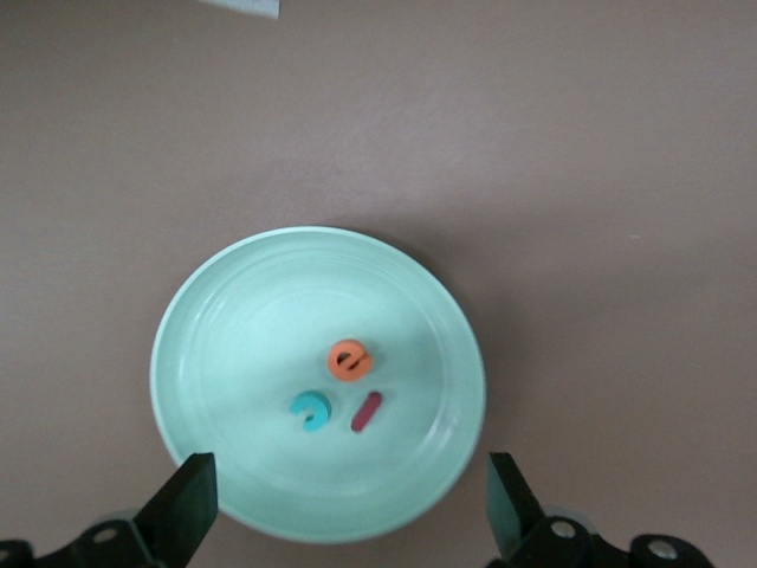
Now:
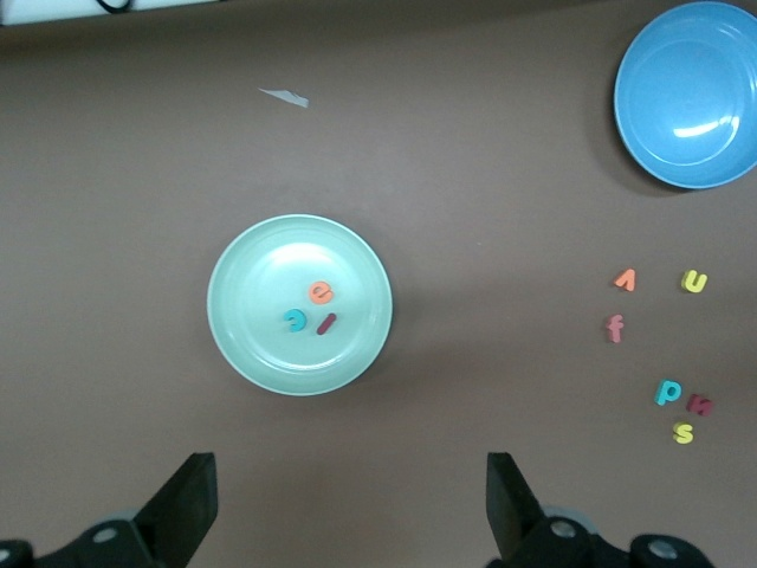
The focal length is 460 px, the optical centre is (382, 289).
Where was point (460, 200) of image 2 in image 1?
[594, 158]
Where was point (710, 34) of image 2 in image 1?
out of view
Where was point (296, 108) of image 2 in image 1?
[261, 23]
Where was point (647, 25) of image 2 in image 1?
out of view
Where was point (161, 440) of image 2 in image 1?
out of view
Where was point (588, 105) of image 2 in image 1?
out of view
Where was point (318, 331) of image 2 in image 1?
[354, 426]
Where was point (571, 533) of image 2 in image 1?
on the gripper
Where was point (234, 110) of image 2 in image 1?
[149, 43]
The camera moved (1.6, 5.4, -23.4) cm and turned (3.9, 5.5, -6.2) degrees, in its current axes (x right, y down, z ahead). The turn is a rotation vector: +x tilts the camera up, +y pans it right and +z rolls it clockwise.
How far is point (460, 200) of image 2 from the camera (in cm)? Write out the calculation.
In image 1: (594, 158)
Lens distortion: small
With the camera's turn undone = (594, 158) rotated by (-3.9, -5.5, 6.2) degrees = (550, 216)
Parallax in x = 550 - 460 = 90 px
Pixels from centre = 550 - 382 = 168 px
Depth = (focal length * move right - pixels from centre * move ahead) / parallax = (460 * 1.6 - 168 * (-23.4)) / 90 = (736 - (-3931.2)) / 90 = 4667.2 / 90 = 51.9 cm
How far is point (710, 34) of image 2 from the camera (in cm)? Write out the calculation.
In image 1: out of view, so can't triangulate
Estimated depth ~ 50.0 cm
